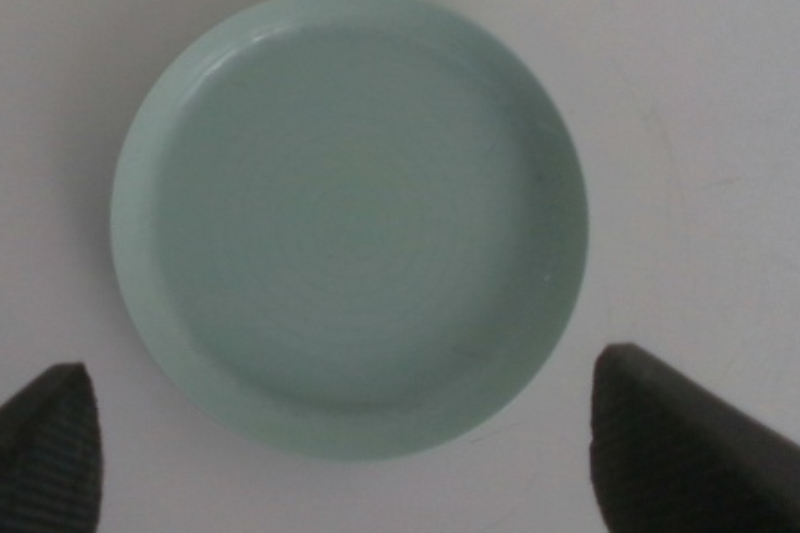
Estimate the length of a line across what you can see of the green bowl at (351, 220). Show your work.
True span: about 18.8 cm
Edges: (111, 224), (586, 224)
Span in the image = 586 - 111 = 475 px
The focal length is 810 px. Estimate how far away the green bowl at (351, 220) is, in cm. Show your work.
Depth = focal length * true span / span in the image = 810 * 18.8 / 475 = 32.1 cm
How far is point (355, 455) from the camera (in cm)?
31.5
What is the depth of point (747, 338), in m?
0.34
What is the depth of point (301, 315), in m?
0.33
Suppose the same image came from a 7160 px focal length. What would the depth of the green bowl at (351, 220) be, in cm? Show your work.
Depth = focal length * true span / span in the image = 7160 * 18.8 / 475 = 283.4 cm
